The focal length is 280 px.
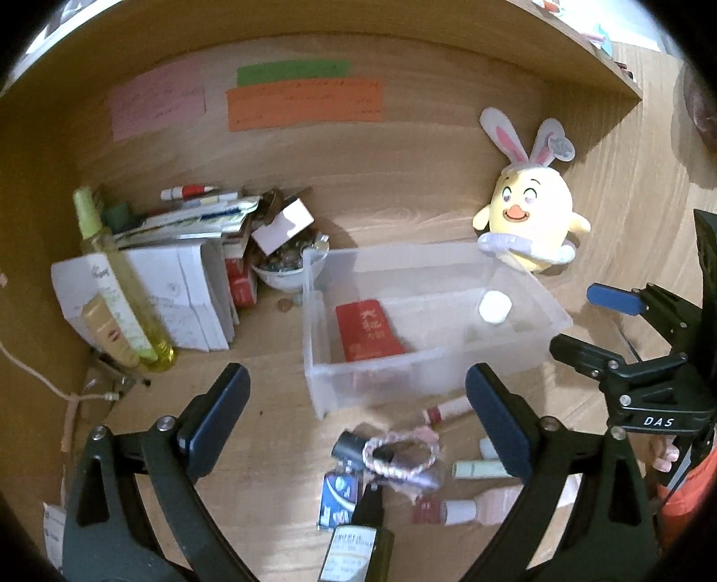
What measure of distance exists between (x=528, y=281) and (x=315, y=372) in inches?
10.22

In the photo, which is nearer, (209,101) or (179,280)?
(179,280)

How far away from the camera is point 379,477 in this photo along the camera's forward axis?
0.556 ft

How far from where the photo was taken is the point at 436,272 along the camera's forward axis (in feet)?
1.130

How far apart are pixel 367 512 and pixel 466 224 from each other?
47.1 centimetres

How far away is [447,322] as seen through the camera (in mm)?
322

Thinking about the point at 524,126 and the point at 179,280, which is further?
the point at 524,126

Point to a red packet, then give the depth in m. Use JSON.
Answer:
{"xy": [364, 329], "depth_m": 0.298}

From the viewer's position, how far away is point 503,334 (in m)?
0.302

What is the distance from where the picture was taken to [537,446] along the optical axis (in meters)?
0.055

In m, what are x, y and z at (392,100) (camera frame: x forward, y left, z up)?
(0.315, -0.048, 0.261)

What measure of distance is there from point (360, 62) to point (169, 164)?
0.289 meters

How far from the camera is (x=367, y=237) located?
1.431 ft

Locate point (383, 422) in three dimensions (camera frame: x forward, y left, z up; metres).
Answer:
(0.224, -0.023, -0.118)

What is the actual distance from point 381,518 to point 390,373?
0.370ft

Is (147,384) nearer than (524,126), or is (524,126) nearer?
(147,384)

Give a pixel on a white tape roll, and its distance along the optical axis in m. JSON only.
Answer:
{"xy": [494, 307], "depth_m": 0.306}

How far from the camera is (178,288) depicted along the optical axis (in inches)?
8.87

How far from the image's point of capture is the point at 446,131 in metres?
0.359
